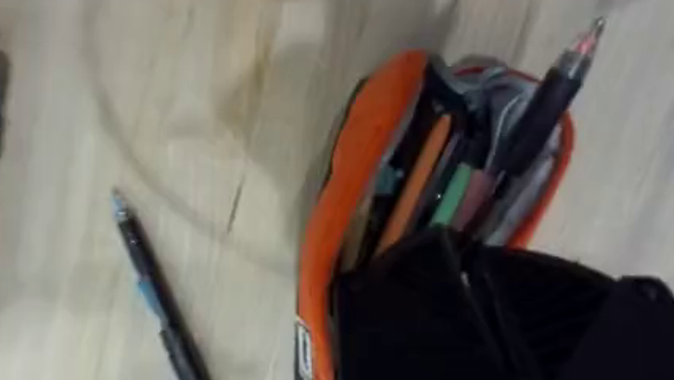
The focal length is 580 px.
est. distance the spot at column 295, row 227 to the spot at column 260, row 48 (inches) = 4.1
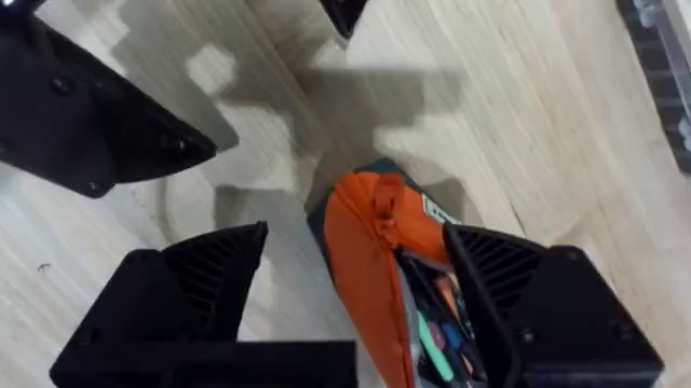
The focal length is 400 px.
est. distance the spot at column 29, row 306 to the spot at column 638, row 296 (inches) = 19.5
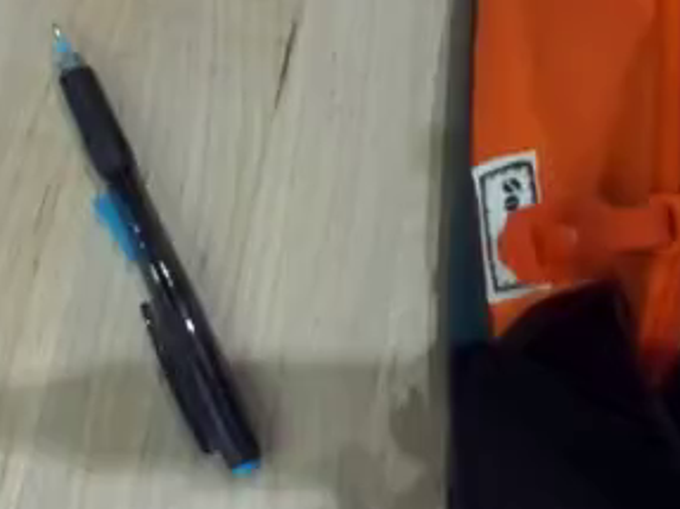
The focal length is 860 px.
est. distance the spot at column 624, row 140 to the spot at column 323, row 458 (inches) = 4.8
